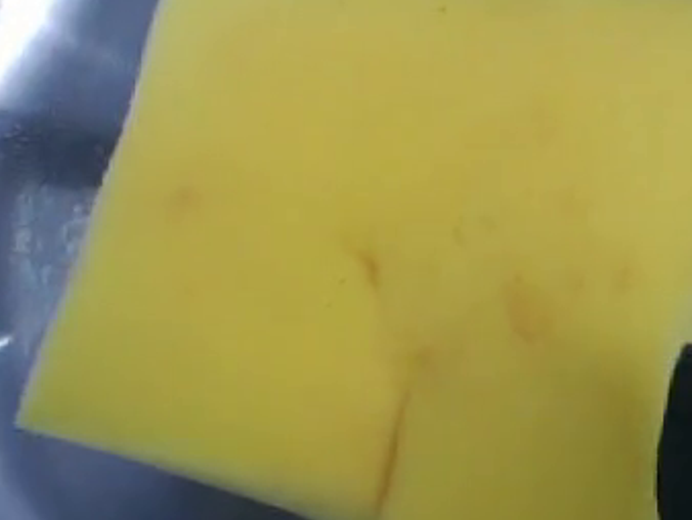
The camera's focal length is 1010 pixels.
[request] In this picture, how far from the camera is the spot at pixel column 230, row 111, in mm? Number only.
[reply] 165
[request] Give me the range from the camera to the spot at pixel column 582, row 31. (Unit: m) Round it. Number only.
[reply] 0.15
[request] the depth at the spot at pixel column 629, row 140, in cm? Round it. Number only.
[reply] 14
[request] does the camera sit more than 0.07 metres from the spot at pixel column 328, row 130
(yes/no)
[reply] yes
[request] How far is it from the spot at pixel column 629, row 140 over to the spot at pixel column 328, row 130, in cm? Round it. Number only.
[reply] 4
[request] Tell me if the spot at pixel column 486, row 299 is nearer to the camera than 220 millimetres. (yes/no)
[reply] yes
